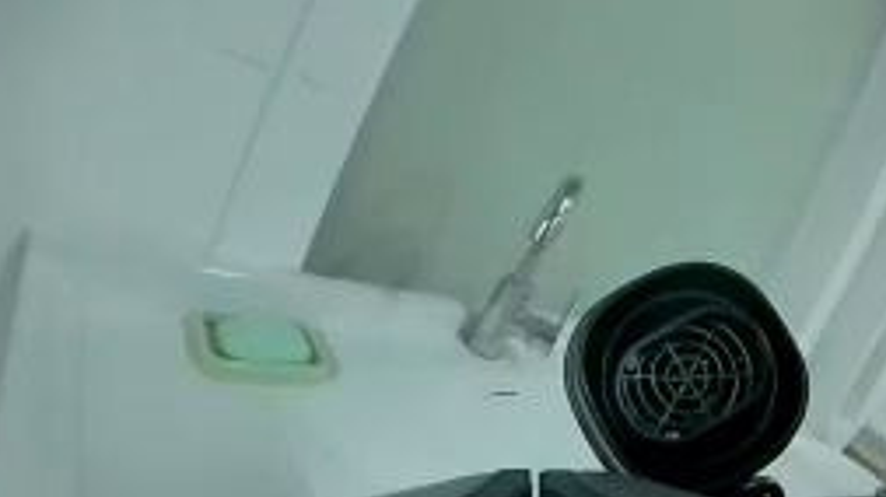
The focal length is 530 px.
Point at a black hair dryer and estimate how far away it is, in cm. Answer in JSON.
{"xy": [684, 372], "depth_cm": 14.9}
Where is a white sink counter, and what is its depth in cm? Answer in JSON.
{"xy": [145, 404], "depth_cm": 33.8}
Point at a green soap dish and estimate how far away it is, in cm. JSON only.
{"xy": [257, 344], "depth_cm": 43.9}
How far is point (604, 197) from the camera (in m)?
1.00
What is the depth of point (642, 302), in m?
0.16
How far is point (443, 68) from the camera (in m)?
0.70
